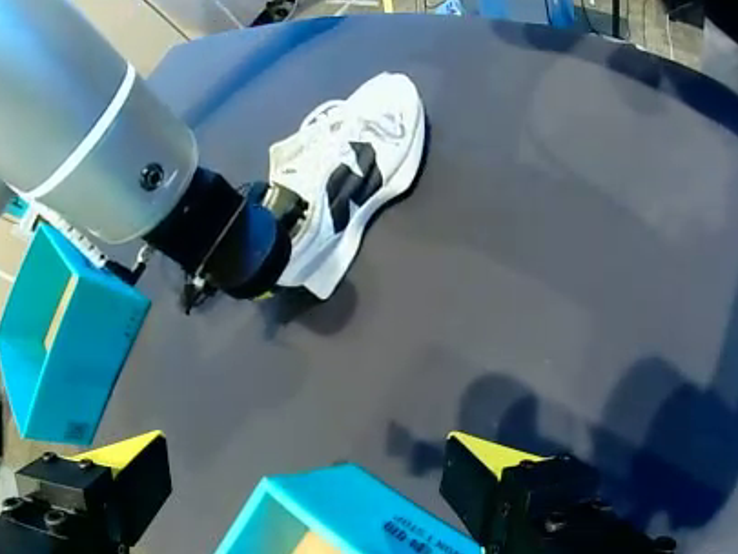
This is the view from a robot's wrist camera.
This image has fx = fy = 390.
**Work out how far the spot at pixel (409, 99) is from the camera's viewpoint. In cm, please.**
roughly 41 cm

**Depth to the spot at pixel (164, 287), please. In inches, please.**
roughly 21 in

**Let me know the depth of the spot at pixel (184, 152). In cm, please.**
roughly 20 cm

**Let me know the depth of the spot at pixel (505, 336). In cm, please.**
roughly 35 cm

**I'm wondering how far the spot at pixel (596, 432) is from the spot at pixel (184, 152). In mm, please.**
roughly 388 mm

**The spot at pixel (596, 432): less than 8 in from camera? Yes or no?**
no

